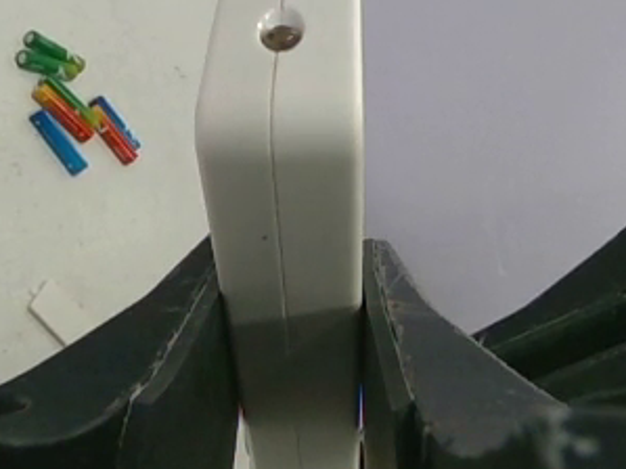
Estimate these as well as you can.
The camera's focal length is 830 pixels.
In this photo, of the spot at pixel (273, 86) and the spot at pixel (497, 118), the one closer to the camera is the spot at pixel (273, 86).
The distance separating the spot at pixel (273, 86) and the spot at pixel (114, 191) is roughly 43.7 cm.
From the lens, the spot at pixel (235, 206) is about 9.9 cm away.
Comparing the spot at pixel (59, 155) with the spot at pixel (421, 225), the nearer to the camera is the spot at pixel (59, 155).
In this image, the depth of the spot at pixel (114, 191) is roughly 51.4 cm.
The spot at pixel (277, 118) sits 9.2 cm from the camera.
